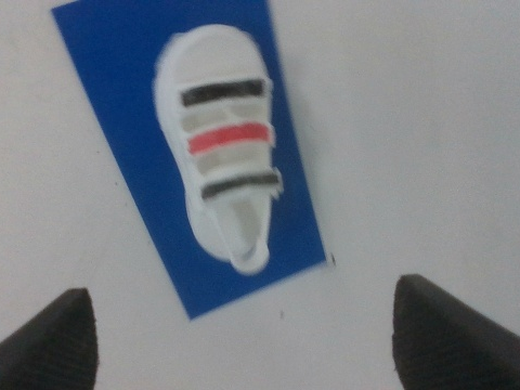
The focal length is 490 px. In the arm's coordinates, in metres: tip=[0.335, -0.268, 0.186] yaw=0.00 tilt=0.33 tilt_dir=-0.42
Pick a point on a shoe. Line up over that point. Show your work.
Shoe: pixel (221, 152)
Where the gripper would land: (148, 116)
Gap right in the picture ≈ 0.025 m
Gap up in the picture ≈ -0.004 m
Picture right, in the arm's axes = (cos(yaw), sin(yaw)) = (cos(0.00), sin(0.00)) = (1.000, 0.000)
Picture up, in the arm's axes = (-sin(yaw), cos(yaw)) = (0.000, 1.000)
Move = gap right × picture right + gap up × picture up = 0.025 × (1.000, 0.000) + (-0.004) × (0.000, 1.000) = (0.025, -0.004) m
New position = tip + move = (0.335, -0.268) + (0.025, -0.004) = (0.360, -0.272) m
Length of the move = √(0.025² + (-0.004)²) = 0.025 m
Lined up already (within 0.02 m)? 0.025 ≥ 0.02, so no
